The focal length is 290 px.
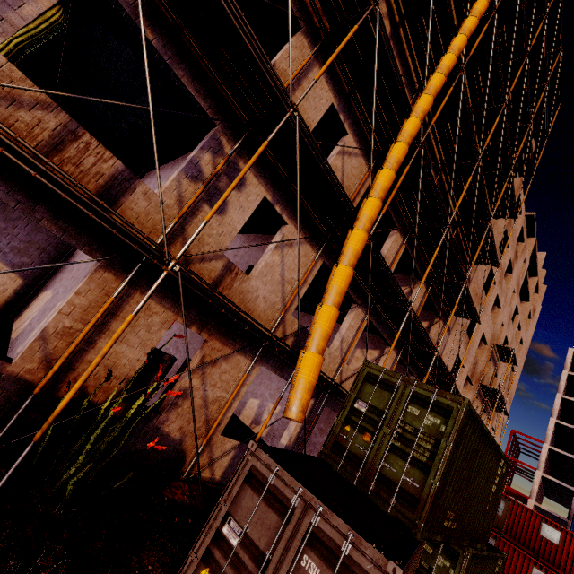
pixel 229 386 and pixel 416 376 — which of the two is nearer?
pixel 229 386

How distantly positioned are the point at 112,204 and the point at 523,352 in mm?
49581

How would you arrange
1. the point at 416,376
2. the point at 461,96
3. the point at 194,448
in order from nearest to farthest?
1. the point at 194,448
2. the point at 461,96
3. the point at 416,376

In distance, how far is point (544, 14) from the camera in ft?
53.4

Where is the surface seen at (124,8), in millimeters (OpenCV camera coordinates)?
(-2967, -5075, 5230)

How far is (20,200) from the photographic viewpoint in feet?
15.5

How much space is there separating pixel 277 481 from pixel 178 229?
207 inches

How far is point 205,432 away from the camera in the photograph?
7.75m

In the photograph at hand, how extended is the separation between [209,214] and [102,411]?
174 inches

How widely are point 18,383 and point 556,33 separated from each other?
33.1 meters

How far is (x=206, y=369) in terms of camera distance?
747cm

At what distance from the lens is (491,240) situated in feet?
54.1

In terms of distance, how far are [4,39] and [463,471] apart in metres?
11.2

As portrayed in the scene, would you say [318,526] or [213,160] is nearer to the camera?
[318,526]

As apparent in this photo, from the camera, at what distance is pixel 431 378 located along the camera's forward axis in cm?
1708

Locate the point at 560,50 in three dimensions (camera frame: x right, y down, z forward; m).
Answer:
(18.81, -16.28, 19.77)

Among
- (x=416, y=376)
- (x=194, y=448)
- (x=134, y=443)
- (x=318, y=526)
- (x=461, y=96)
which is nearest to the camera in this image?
(x=318, y=526)

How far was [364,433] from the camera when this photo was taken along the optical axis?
6520 millimetres

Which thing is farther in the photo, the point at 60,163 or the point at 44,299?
the point at 44,299

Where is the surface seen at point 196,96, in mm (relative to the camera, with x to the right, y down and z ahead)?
(-1971, -4169, 6277)

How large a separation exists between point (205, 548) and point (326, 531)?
6.14ft

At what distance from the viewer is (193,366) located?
727 cm

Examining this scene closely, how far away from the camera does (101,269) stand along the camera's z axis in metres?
5.61
